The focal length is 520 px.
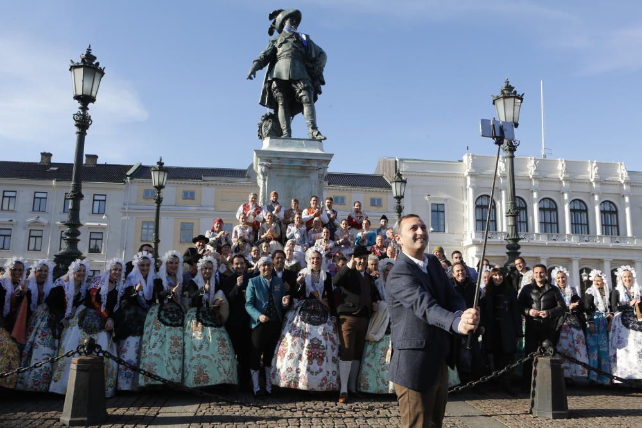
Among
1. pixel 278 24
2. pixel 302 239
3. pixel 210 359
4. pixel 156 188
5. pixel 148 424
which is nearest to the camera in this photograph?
pixel 148 424

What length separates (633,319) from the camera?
8.02 metres

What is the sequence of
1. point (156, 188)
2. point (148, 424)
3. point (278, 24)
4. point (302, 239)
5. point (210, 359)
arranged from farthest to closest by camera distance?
point (156, 188) > point (278, 24) > point (302, 239) > point (210, 359) > point (148, 424)

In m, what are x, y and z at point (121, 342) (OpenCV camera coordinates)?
(-2.60, 1.68, 6.80)

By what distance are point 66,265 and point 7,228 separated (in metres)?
40.4

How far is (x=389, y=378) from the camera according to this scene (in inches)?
133

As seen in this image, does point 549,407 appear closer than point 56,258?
Yes

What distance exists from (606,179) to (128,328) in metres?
52.0

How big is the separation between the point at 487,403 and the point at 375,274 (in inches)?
86.3

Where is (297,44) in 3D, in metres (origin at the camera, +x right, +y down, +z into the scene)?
(-0.58, -4.17, 12.85)

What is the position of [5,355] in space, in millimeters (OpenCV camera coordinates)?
(-3948, 1767, 6531)

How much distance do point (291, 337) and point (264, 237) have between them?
4355 mm

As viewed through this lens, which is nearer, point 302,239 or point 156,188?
point 302,239

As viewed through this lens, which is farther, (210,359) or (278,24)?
(278,24)

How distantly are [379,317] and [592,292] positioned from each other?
156 inches

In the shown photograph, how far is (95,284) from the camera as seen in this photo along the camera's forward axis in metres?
6.86

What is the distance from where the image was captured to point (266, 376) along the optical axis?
6.95 m

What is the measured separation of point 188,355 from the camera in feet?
21.9

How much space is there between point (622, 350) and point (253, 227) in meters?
7.21

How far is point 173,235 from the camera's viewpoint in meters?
44.7

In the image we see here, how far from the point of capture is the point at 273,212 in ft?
36.6

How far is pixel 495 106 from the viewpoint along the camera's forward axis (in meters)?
11.4

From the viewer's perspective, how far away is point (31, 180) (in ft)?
145
